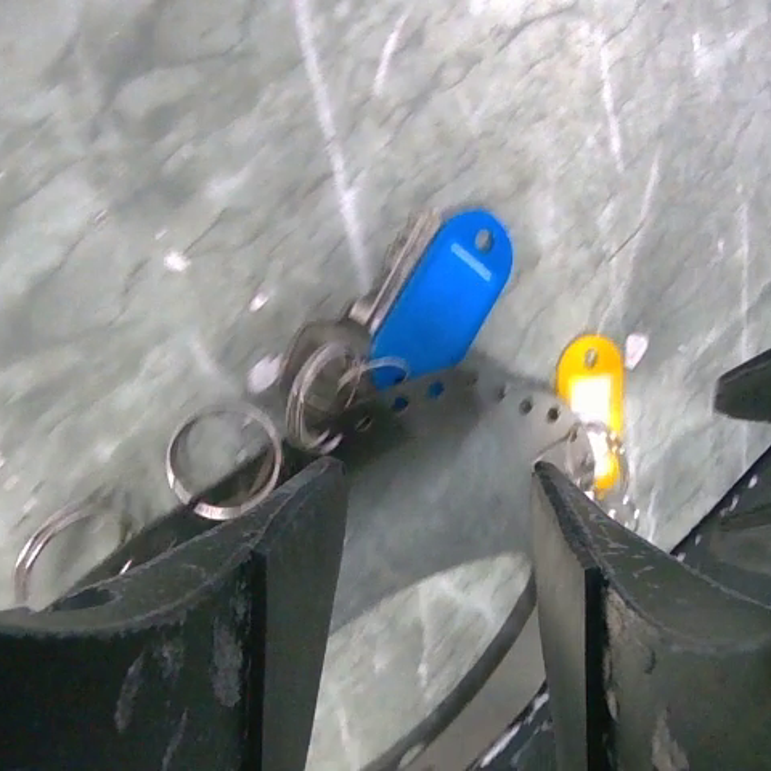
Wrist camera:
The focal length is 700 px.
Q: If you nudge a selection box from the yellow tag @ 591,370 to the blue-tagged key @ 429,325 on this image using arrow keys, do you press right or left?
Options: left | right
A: left
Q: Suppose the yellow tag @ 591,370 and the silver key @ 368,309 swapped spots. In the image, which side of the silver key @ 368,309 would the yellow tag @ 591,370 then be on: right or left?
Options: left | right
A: left
